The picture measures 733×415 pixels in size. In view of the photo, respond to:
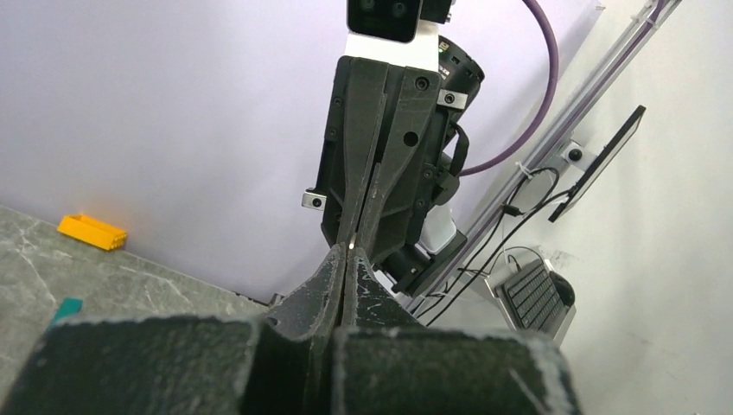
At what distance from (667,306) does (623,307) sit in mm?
147

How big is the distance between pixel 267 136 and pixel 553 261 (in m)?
0.867

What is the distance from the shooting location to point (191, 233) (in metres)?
0.804

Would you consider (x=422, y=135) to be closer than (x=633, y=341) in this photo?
Yes

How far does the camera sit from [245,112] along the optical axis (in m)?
0.688

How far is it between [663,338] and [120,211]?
1679 mm

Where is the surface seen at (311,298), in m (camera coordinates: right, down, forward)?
(-0.013, 0.022, 0.091)

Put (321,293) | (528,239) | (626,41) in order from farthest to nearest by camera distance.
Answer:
(528,239) > (626,41) > (321,293)

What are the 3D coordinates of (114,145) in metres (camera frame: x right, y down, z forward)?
(-0.481, -0.123, 0.708)

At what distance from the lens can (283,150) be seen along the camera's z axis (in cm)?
72.3

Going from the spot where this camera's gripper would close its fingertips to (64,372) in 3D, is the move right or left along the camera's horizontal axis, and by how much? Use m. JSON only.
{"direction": "left", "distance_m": 0.019}

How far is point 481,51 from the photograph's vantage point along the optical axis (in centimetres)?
69.8

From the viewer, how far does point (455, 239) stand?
559 millimetres

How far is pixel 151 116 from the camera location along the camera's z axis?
68.4 centimetres

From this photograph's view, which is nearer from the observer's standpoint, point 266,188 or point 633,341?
point 266,188

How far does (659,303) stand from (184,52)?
58.49 inches

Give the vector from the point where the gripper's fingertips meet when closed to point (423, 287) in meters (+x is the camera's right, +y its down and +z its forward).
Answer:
(0.097, 0.104, 0.434)

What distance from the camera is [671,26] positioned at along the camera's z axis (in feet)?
2.522

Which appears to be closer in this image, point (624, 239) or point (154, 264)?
point (154, 264)

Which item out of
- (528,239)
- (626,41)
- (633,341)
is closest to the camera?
(626,41)

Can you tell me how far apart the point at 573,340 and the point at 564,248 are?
0.416 meters

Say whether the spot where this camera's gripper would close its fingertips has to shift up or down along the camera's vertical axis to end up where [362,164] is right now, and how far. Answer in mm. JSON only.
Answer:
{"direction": "up", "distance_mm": 40}

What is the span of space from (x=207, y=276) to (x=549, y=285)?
0.794 meters

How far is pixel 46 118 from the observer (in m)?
0.678

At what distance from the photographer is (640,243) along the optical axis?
1.057 metres

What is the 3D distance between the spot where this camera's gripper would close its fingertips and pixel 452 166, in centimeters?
23.0

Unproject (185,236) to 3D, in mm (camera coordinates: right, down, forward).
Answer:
(-391, 58, 808)
